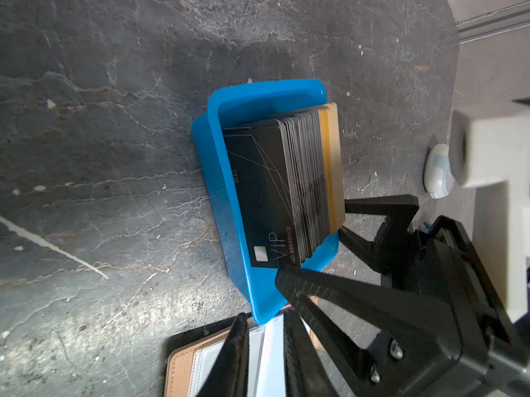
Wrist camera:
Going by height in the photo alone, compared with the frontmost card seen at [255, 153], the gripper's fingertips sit lower.
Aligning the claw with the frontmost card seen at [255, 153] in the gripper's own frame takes 0.01 meters to the left and 0.05 meters up.
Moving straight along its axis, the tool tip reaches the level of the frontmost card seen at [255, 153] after 0.07 meters.
